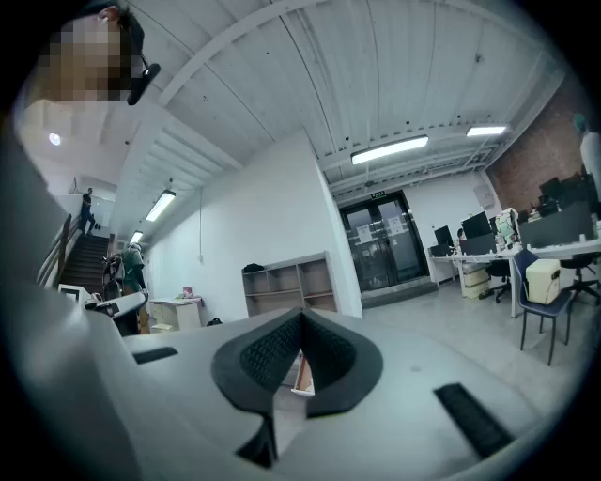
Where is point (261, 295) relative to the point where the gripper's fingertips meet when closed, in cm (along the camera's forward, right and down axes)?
(124.4, -40.7, 56.3)

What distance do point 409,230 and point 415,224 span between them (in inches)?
8.69

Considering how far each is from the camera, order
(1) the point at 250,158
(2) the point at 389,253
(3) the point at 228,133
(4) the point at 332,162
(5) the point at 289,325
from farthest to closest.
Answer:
(2) the point at 389,253
(4) the point at 332,162
(1) the point at 250,158
(3) the point at 228,133
(5) the point at 289,325

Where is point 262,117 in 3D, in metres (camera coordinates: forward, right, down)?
(1.292, -0.446, -1.326)

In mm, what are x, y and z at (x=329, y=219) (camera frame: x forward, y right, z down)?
(1227, 240, -141)

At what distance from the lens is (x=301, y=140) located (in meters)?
1.478

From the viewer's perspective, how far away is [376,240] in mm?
3410

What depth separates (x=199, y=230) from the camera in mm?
1934

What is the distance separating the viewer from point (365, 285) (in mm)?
3337

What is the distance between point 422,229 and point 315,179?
3253mm

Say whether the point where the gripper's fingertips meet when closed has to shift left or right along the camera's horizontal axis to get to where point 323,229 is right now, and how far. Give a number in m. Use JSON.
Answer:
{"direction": "right", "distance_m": 0.196}

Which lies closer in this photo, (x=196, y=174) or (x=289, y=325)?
(x=289, y=325)

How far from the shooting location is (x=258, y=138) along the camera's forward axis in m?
1.559

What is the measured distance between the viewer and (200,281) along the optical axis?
176.3cm

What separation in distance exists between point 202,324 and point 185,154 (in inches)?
94.79

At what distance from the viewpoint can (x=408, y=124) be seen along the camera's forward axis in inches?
58.54

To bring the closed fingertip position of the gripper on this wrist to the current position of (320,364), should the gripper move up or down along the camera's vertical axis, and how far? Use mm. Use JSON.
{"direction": "down", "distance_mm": 29}

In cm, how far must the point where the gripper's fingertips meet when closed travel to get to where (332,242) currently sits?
110.9

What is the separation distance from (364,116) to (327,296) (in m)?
2.162

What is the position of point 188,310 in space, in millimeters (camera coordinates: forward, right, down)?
(1359, -1422, 942)

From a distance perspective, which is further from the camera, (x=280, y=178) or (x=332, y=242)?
(x=280, y=178)

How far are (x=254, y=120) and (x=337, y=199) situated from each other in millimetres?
2628

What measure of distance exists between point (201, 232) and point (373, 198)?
338.7cm

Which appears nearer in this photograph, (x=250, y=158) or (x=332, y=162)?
(x=250, y=158)

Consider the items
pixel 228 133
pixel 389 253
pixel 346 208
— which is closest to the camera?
pixel 228 133

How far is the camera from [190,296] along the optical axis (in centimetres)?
163.3

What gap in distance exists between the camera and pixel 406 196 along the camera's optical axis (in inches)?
122.64
